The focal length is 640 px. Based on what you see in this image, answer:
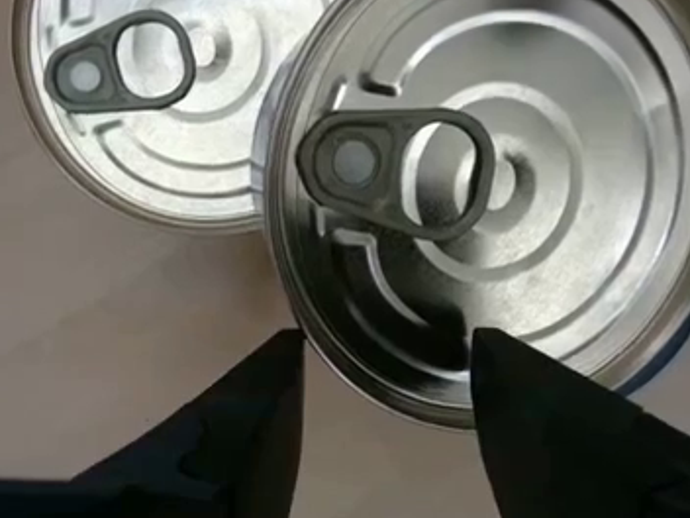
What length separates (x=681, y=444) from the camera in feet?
0.22

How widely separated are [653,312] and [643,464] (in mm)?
61

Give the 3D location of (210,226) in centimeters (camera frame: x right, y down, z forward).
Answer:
(-3.8, -0.9, 17.8)

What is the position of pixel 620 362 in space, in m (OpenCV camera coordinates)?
(0.049, 0.018, 0.116)

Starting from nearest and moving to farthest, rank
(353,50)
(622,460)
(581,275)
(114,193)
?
(622,460) → (353,50) → (581,275) → (114,193)

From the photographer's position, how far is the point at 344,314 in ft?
0.34

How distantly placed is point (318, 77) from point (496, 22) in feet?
0.10

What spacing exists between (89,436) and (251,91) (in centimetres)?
11.0

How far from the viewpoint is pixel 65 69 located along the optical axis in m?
0.17

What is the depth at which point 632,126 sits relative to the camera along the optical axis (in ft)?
0.36

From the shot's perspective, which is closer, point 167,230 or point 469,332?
point 469,332

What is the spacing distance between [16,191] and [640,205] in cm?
15.6

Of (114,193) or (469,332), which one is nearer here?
(469,332)

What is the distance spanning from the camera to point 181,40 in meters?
0.17

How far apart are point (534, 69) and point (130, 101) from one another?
0.11 metres

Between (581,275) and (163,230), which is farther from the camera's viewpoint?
(163,230)

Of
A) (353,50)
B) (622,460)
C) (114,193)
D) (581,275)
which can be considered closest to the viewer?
(622,460)

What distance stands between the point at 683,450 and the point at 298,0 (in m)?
0.15

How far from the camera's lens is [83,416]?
181mm

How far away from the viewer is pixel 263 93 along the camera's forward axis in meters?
0.17

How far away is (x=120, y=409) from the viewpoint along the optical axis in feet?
0.60

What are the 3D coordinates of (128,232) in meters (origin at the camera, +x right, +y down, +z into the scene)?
(-0.062, -0.008, 0.177)

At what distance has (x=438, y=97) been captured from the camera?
9.9 centimetres
